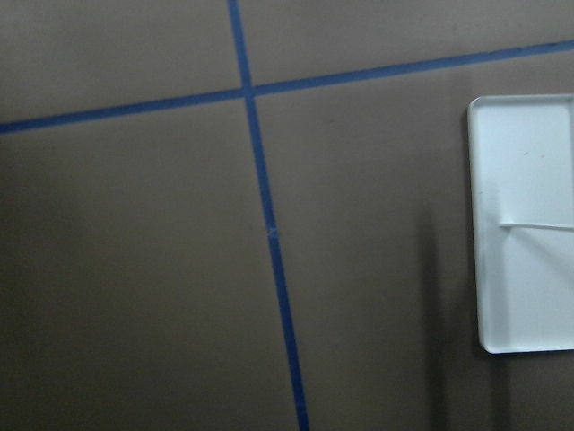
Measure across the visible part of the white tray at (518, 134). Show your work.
True size ≈ 24.2 cm
Edges: (520, 96), (526, 350)
Size in pixels = √((526 − 520)² + (350 − 96)²) = 254 px
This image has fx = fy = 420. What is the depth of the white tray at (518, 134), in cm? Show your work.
Distance = focal length × true size / size in pixels = 420 × 24.2 / 254 = 40.0 cm
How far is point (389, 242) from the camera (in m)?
0.394
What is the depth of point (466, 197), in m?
0.396
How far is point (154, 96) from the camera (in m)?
0.389
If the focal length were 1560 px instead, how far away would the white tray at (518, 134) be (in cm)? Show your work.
Distance = focal length × true size / size in pixels = 1560 × 24.2 / 254 = 148.6 cm
